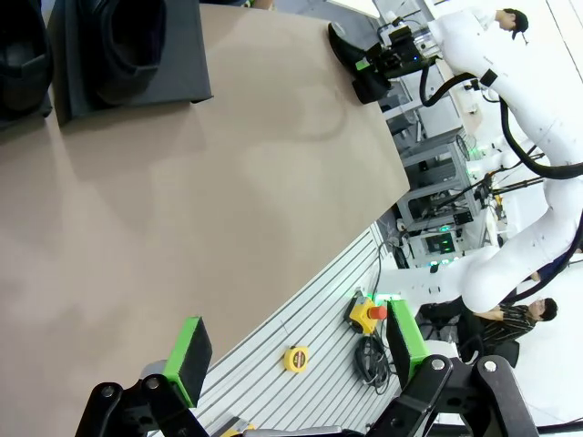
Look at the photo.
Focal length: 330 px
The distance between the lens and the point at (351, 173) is 0.793 meters.
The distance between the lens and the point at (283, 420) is 0.671 meters.
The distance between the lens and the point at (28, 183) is 0.306 meters.
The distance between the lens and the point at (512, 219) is 2.465 meters.
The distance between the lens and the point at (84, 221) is 0.354 meters.
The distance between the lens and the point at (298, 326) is 0.763 meters.
